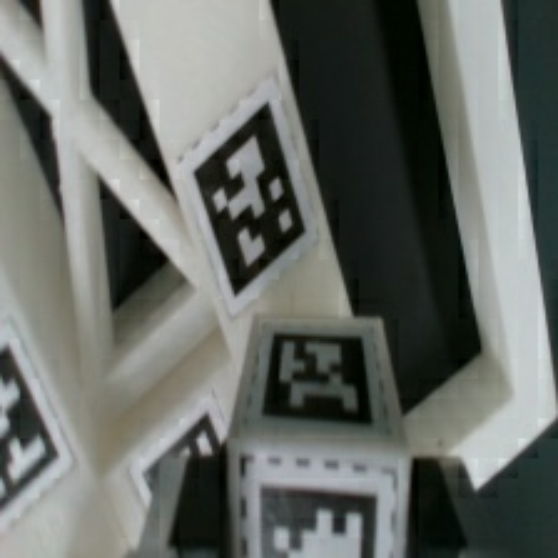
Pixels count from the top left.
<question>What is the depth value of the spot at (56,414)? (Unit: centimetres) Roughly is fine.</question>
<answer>About 14 cm from the camera.</answer>
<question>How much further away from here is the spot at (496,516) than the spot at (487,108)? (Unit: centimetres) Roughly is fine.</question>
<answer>The spot at (496,516) is farther by 8 cm.</answer>
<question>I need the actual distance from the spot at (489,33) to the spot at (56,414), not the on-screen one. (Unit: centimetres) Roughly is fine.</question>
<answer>Approximately 19 cm.</answer>
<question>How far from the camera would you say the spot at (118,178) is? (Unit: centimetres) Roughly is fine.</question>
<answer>Roughly 14 cm from the viewpoint.</answer>
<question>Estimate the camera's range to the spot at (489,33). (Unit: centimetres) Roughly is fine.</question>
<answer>Roughly 16 cm from the viewpoint.</answer>
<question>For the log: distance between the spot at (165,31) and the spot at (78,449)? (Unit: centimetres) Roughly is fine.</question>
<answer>9 cm or so.</answer>
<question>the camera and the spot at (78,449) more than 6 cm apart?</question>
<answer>Yes</answer>
